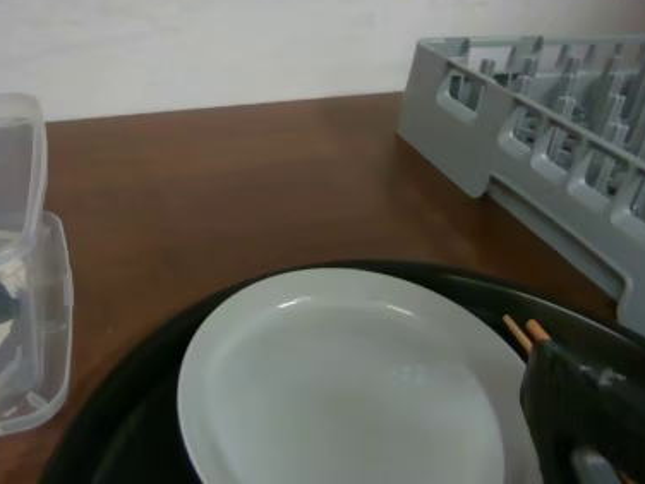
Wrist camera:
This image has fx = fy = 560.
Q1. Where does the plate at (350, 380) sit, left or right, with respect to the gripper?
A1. right

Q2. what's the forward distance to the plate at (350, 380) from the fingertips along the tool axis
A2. The plate at (350, 380): 6.3 in.

